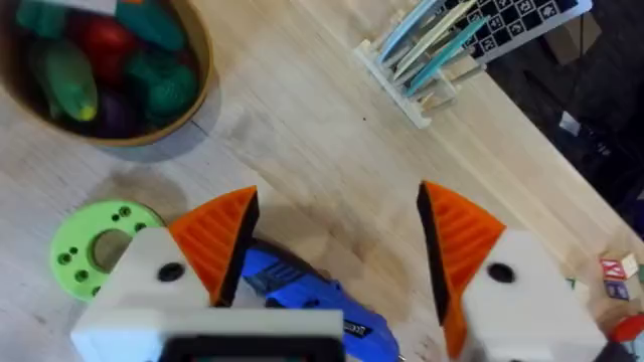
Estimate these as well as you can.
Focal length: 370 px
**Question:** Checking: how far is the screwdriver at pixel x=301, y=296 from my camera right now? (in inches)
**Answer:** 13.2

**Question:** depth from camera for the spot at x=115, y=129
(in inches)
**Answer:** 11.4

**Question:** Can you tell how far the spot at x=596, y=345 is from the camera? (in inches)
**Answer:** 3.7

